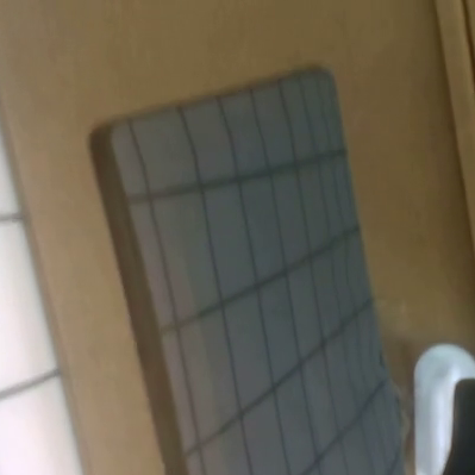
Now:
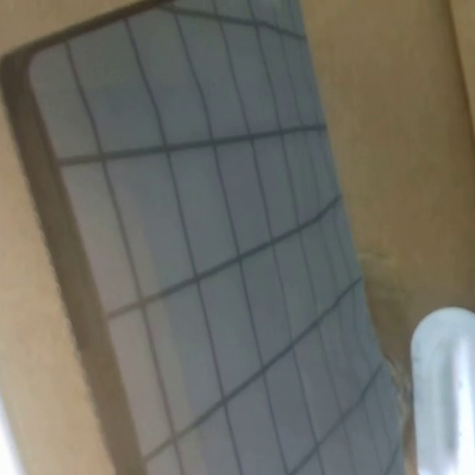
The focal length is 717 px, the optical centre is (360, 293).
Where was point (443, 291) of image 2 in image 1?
[440, 330]
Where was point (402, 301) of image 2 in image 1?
[408, 337]
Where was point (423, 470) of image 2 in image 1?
[420, 474]
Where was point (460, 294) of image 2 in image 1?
[453, 334]
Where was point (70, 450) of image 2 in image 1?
[127, 450]
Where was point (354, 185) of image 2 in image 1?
[373, 245]
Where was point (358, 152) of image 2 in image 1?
[378, 221]
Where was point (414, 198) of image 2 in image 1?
[420, 258]
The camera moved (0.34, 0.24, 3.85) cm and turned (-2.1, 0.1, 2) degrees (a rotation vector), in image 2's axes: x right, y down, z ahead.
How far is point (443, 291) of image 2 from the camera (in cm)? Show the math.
In image 1: (440, 330)
Lens distortion: small
Without the rotation = (440, 330) rotated by (2.1, -0.1, -2) degrees = (439, 301)
Shift in y = 301 - 291 = 10 px
Pixels from centre = 301 - 293 = 8 px
Depth = (focal length · move down - pixels from centre · move ahead) / shift = (717 · 0.24 - 8 · 3.85) / 10 = (172.08 - 30.8) / 10 = 141.28 / 10 = 14.1 cm
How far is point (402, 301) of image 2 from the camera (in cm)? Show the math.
In image 1: (408, 337)
Lens distortion: small
Without the rotation = (408, 337) rotated by (2.1, -0.1, -2) degrees = (408, 309)
Shift in y = 309 - 301 = 8 px, too small to triangulate
Depth by eye ≈ 13.8 cm
